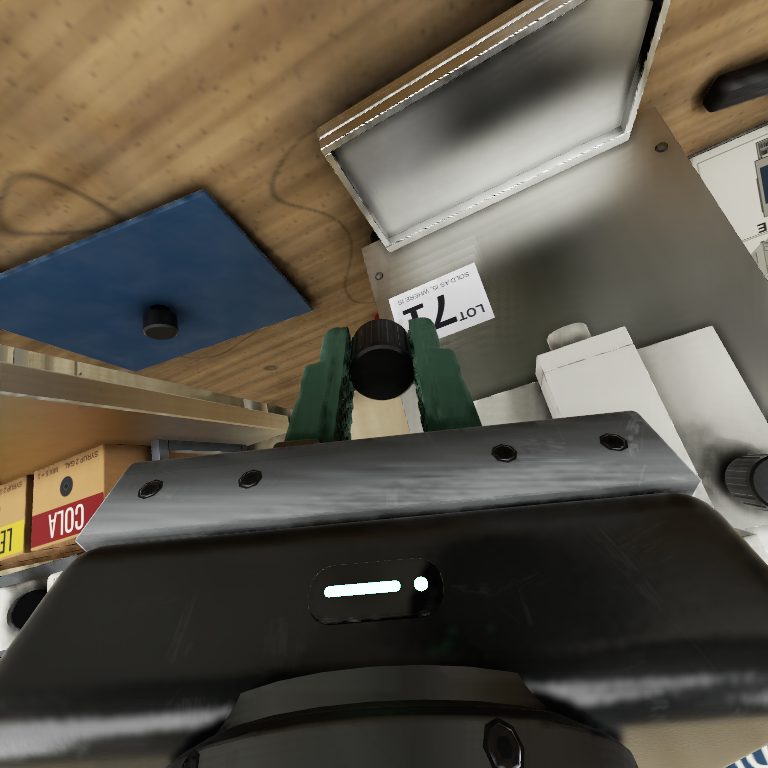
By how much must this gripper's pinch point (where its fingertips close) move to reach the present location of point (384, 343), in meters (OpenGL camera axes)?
(0.002, -0.003, 0.026)

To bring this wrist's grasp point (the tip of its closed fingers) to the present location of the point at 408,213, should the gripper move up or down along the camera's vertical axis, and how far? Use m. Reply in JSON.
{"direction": "up", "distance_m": 0.118}

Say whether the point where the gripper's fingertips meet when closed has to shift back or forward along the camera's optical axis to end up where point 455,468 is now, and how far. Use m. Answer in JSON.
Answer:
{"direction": "back", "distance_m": 0.094}

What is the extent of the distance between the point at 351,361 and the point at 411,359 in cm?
2.3

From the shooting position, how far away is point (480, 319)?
278 mm

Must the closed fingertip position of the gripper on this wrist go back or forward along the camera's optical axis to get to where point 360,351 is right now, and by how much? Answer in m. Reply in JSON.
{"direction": "back", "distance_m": 0.025}

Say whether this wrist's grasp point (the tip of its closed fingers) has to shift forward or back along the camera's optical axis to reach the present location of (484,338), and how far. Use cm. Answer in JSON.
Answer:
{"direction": "forward", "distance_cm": 11.2}

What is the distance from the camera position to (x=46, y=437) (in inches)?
21.08

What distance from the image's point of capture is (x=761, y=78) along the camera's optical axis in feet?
0.90

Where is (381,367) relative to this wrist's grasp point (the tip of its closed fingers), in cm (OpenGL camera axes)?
(0.0, -1.2, 2.2)

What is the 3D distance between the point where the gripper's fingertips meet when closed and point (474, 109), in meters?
0.17

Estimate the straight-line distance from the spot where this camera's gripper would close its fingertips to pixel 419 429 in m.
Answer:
0.13

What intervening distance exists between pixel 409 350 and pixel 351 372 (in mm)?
25

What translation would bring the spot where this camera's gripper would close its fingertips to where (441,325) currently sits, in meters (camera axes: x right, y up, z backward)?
(0.047, 0.028, -0.126)

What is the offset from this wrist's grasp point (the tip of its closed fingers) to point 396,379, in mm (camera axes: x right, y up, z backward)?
(6, -17, 19)

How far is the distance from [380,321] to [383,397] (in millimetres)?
32

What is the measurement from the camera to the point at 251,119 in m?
0.23

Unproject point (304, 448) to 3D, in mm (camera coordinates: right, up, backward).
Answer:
(-17, -14, -79)

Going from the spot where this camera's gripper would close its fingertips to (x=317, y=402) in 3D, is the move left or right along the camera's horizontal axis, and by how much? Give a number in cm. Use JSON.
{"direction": "left", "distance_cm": 1.9}

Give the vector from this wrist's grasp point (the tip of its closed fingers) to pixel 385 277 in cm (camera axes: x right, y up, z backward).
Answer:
(0.3, 7.4, -15.4)
